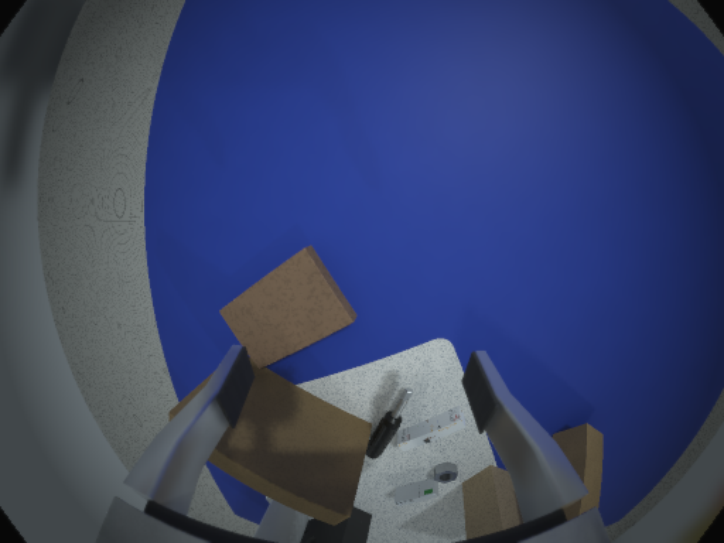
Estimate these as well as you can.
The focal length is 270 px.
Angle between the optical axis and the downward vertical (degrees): 17
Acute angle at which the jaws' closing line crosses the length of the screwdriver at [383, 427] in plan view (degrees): 74
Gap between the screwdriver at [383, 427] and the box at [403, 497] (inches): 3
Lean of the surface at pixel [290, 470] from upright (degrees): 0
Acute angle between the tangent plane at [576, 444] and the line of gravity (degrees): 0
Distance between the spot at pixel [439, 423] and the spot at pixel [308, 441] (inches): 5
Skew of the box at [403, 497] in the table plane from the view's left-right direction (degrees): 35
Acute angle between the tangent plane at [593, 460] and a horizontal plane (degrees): 61
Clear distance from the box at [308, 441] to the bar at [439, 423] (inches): 1
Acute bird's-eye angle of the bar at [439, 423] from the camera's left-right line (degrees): 36
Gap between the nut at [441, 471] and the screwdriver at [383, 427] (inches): 3
